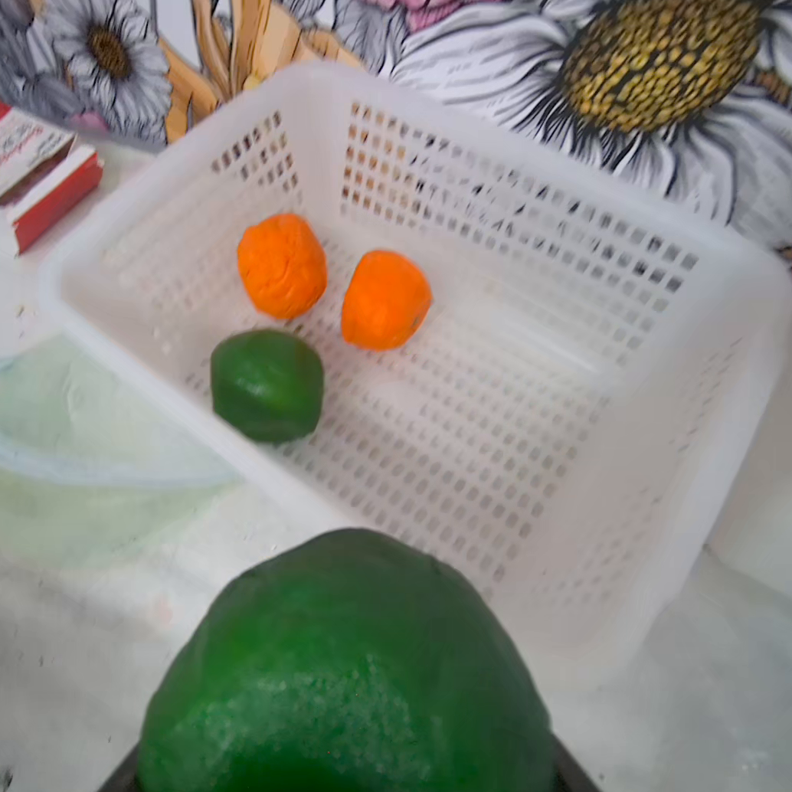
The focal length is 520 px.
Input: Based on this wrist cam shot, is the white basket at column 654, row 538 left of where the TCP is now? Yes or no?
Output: no
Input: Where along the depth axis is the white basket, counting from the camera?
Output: 21.5 centimetres
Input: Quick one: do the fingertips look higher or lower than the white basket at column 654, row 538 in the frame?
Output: lower
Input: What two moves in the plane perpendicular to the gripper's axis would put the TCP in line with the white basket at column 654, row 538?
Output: 12.8 centimetres to the right, 3.6 centimetres down
